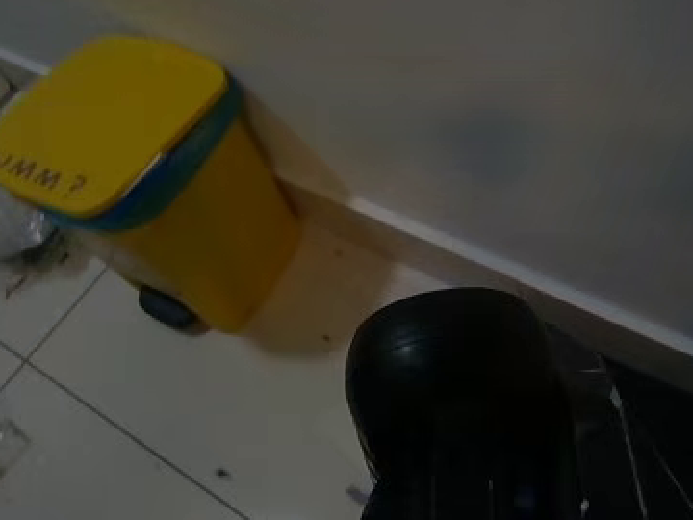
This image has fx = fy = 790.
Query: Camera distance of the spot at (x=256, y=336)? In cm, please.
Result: 92.4 cm.
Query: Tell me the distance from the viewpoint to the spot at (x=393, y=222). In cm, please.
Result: 82.9 cm.
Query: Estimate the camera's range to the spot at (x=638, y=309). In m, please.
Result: I'd estimate 0.665 m.
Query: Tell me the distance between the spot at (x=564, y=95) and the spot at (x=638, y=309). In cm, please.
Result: Approximately 26.5 cm.
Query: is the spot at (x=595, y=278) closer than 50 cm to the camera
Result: no
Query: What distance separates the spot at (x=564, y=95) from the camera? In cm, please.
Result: I'd say 48.1 cm.
